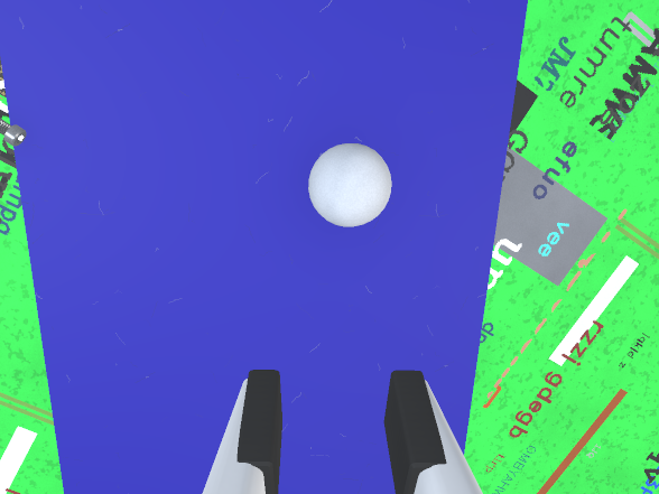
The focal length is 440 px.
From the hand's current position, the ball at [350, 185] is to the right.
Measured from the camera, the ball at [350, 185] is 19.1 cm away.
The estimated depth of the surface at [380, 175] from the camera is 19.5 cm.
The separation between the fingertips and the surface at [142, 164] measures 17.1 cm.
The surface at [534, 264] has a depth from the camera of 25.6 cm.
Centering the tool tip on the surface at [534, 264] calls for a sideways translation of 12.8 cm right.
